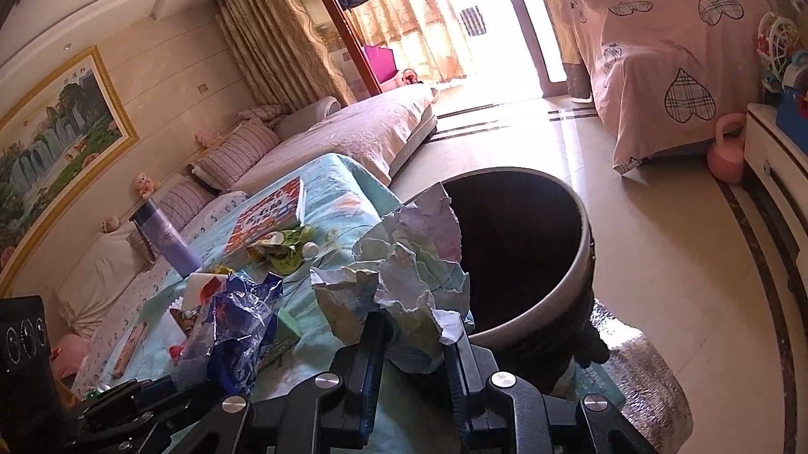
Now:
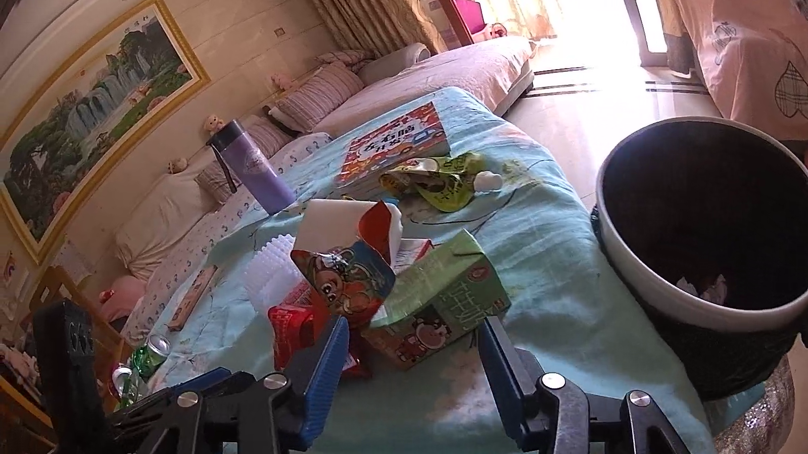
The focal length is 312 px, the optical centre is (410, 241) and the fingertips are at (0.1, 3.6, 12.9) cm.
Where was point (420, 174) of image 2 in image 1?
[270, 247]
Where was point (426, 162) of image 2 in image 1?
[277, 235]
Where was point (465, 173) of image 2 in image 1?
[299, 243]
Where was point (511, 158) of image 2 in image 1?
[334, 228]
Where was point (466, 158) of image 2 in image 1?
[301, 231]
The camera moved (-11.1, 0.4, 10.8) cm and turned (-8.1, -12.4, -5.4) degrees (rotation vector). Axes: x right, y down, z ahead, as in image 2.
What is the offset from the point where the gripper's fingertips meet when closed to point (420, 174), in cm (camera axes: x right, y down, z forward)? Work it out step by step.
Same point in image 1: (270, 247)
Lens distortion: too large to triangulate
Depth ≈ 32.2 cm
Right of the camera = (x − centre x) × depth / focal length = (420 − 410) × 32.2 / 312 = 1.0 cm
Down from the camera = (y − centre y) × depth / focal length = (174 − 241) × 32.2 / 312 = -6.9 cm
Offset = (right, down, depth) − fingertips = (1.0, -6.9, 32.2) − (0.1, 3.6, 12.9) = (0.9, -10.5, 19.3) cm
Would closing now pinch that exact spot? no
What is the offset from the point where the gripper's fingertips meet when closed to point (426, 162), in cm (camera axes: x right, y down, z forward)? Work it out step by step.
Same point in image 1: (277, 235)
Lens distortion: too large to triangulate
Depth ≈ 33.8 cm
Right of the camera ≈ 1.8 cm
Down from the camera ≈ -8.7 cm
Offset = (right, down, depth) − fingertips = (1.8, -8.7, 33.8) − (0.1, 3.6, 12.9) = (1.7, -12.3, 20.9) cm
Would closing now pinch that exact spot? no
